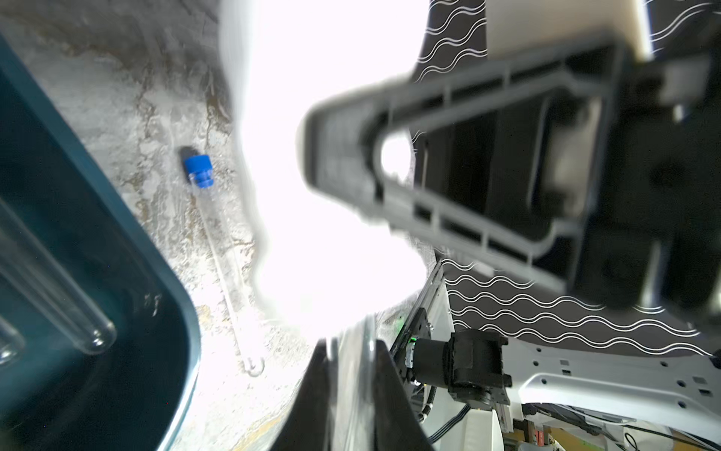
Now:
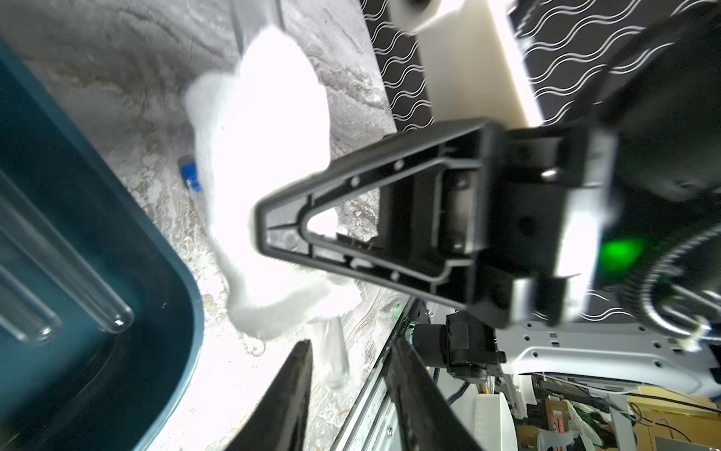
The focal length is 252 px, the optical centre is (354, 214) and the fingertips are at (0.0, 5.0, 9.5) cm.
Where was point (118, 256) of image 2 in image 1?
[99, 263]
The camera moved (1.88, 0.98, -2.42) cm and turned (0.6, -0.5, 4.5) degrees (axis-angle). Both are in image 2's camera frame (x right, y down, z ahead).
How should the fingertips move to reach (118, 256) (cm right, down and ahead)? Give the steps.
In image 1: (99, 263)
Lens distortion: small
Without the rotation = (99, 263) rotated by (-0.6, 0.5, -4.5) degrees = (107, 285)
Disparity in y = 285 - 256 = 29 px
Pixels from centre = 285 - 214 = 71 px
Depth = (focal length × move down - pixels from centre × move ahead) / disparity = (252 × 0.98 - 71 × (-2.42)) / 29 = (246.96 - (-171.82)) / 29 = 418.78 / 29 = 14.4 cm
Right of the camera = (x - centre x) × depth / focal length = (118 - 354) × 14.4 / 252 = -13.5 cm
Down from the camera = (y - centre y) × depth / focal length = (256 - 214) × 14.4 / 252 = 2.4 cm
Offset = (right, down, depth) - fingertips = (-13.5, 2.4, 14.4) - (0.0, 5.0, 9.5) = (-13.5, -2.6, 4.9) cm
Between the fingers? no
